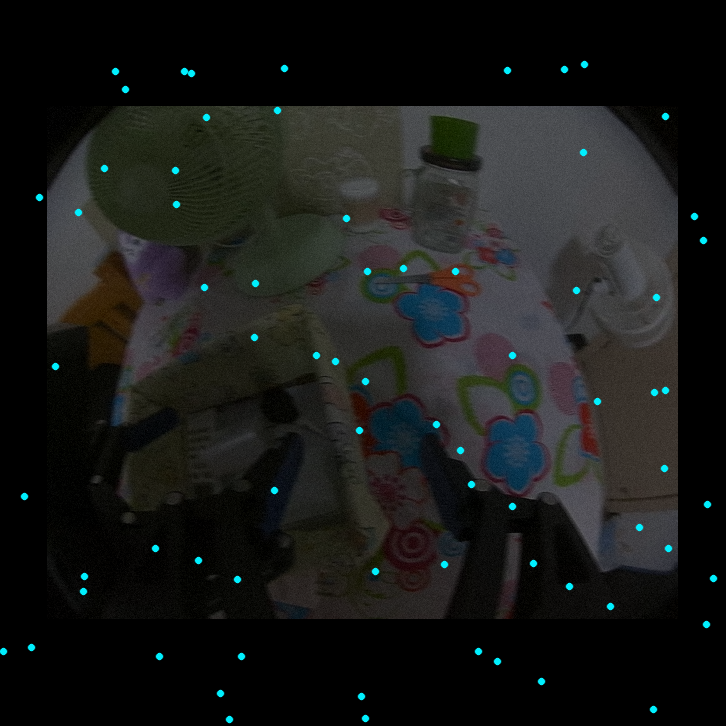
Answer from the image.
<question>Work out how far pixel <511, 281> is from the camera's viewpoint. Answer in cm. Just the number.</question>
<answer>26.3</answer>
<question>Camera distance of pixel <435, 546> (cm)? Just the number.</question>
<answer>16.9</answer>
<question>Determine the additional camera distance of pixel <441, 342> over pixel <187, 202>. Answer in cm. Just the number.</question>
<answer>12.4</answer>
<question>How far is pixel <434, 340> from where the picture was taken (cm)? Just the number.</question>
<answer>24.1</answer>
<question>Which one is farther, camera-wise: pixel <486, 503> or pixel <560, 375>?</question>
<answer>pixel <560, 375></answer>
